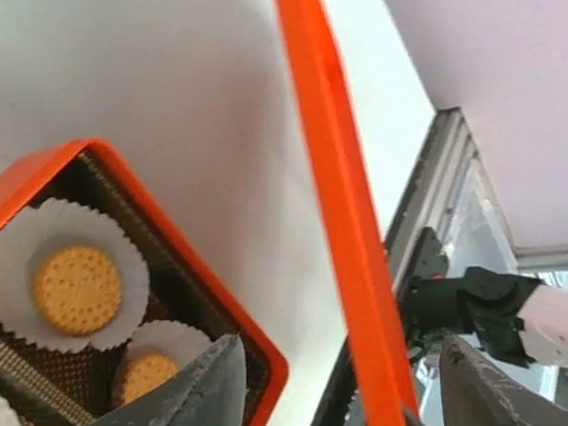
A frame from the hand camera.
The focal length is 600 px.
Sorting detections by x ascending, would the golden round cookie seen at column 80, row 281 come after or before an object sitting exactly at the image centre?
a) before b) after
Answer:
a
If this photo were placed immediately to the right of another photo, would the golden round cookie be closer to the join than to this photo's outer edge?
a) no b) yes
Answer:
b
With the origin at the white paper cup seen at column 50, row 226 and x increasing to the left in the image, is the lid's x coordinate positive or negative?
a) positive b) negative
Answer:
b
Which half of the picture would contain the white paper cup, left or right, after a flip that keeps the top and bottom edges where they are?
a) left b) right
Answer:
b
